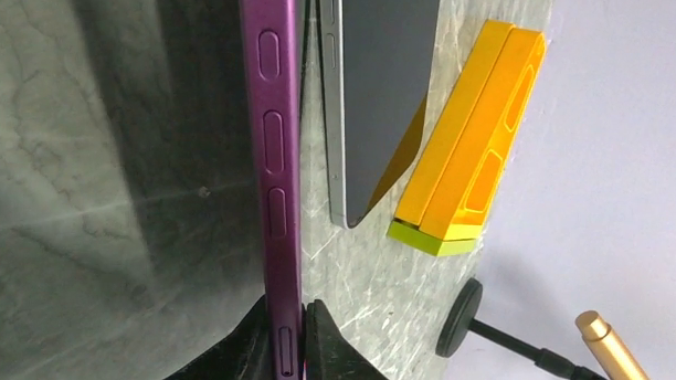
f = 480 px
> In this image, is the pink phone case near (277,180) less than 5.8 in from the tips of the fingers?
yes
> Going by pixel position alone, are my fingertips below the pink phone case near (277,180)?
yes
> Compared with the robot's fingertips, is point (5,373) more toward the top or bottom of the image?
bottom
